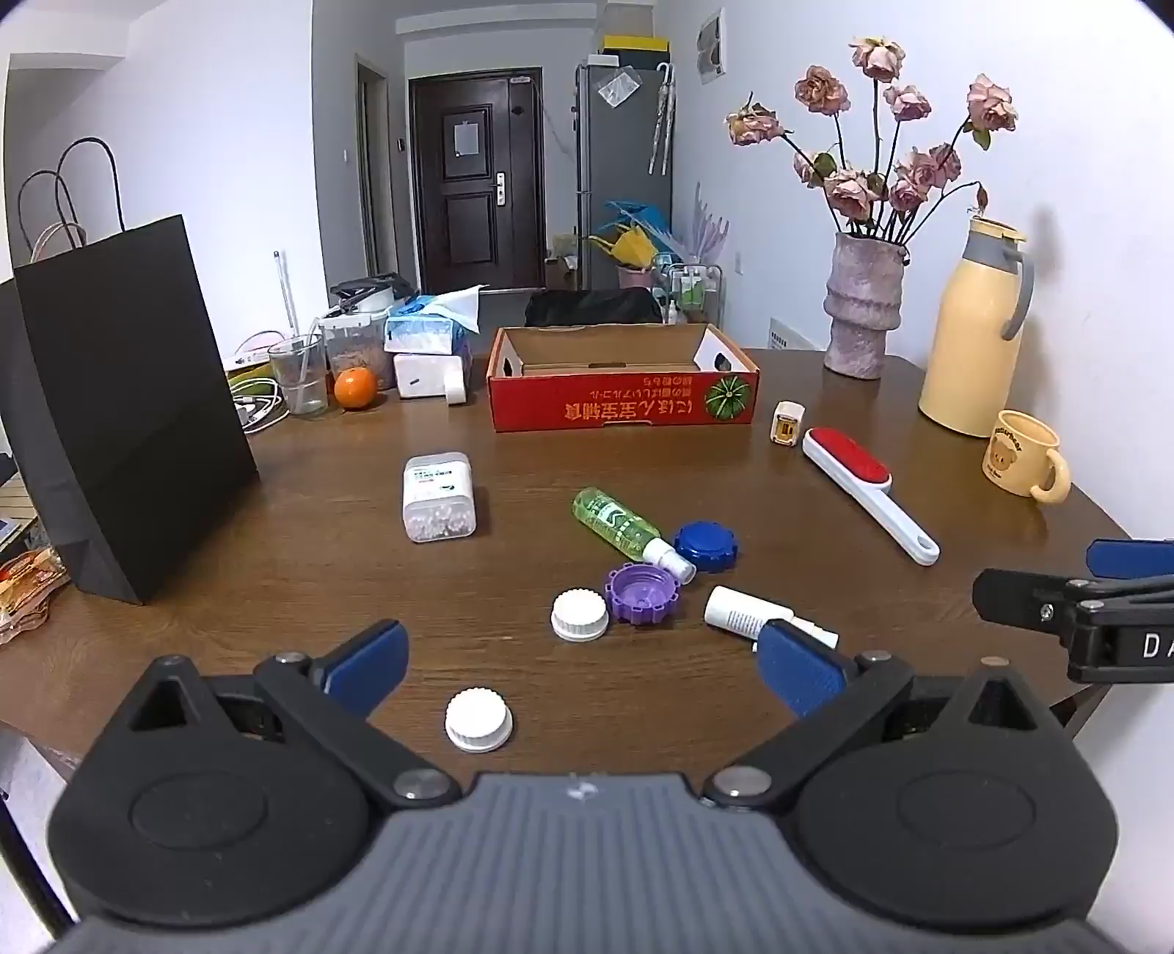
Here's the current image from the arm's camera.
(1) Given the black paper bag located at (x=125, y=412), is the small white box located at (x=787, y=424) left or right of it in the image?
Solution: right
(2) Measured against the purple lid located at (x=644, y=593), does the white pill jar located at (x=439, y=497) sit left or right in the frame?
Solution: left
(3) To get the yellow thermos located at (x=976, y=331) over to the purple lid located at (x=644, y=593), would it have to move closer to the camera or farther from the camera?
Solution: closer
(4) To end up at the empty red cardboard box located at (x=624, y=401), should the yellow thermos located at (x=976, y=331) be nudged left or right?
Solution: left
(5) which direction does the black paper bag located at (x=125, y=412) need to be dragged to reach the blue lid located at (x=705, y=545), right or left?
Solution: right
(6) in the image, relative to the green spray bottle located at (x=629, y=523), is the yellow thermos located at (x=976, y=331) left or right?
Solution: right
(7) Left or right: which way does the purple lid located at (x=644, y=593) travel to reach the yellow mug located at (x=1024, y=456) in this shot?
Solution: right
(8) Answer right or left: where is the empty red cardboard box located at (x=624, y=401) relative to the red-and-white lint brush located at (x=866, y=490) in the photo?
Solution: left
